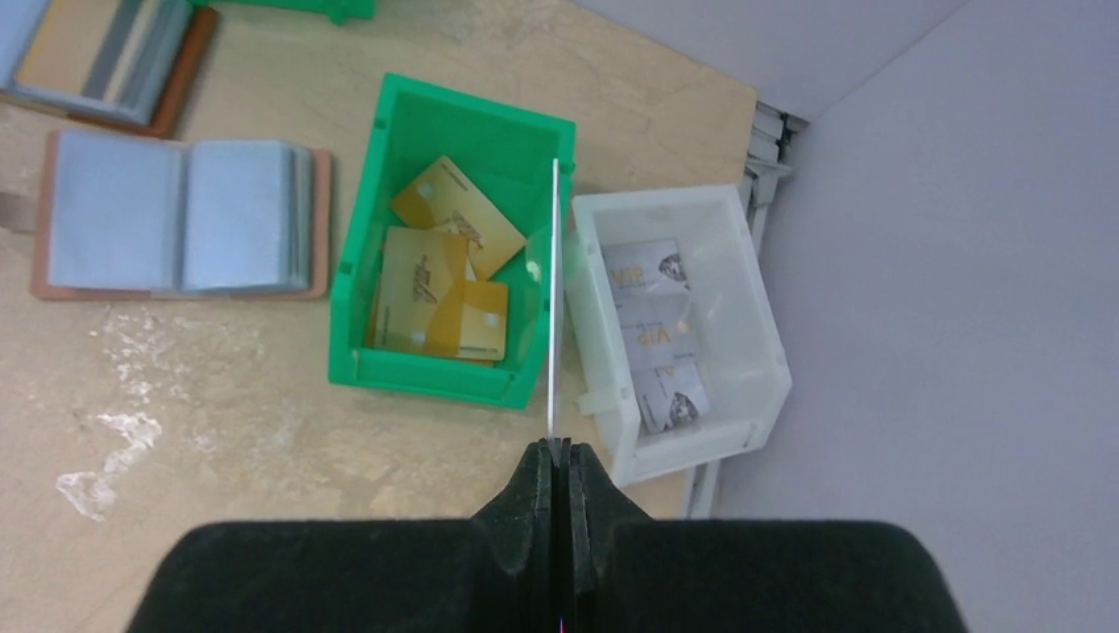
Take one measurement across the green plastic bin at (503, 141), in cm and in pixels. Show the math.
True size ≈ 18.3 cm
Opposite edges: (429, 395), (471, 97)
Size in pixels = √((471 − 429)² + (395 − 97)²) = 301 px
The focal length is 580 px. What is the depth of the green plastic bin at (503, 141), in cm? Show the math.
Depth = focal length × true size ÷ size in pixels = 580 × 18.3 ÷ 301 = 35.3 cm
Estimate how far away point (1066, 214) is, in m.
0.272
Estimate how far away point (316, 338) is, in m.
0.368
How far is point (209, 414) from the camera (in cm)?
34.1
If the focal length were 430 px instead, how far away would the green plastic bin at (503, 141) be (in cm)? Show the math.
Depth = focal length × true size ÷ size in pixels = 430 × 18.3 ÷ 301 = 26.1 cm
